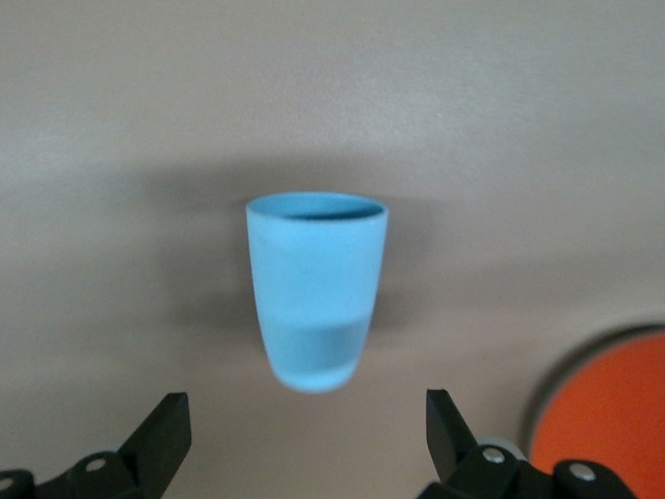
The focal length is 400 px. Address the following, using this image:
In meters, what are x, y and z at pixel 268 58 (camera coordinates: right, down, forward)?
(-0.040, -0.116, 0.241)

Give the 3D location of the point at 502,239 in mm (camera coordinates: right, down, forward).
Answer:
(110, -8, 265)

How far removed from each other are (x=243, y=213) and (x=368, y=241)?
0.094m

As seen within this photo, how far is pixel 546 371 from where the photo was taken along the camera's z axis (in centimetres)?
28.6

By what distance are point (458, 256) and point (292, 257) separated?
12.0cm

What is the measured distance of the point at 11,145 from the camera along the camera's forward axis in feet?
0.838

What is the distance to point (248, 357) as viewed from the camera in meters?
0.288

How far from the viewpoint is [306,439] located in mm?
303

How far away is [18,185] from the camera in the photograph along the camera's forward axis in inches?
10.29

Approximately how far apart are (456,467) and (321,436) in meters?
0.213

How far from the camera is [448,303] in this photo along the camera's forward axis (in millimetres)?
276

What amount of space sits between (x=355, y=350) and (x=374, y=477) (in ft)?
0.455

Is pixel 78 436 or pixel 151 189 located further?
pixel 78 436

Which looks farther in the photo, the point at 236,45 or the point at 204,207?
the point at 204,207

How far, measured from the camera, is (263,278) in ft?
0.737

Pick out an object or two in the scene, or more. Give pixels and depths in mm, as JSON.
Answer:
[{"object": "light-blue cup", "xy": [314, 292], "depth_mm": 212}]

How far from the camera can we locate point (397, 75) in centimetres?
24.2

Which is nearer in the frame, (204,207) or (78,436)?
(204,207)
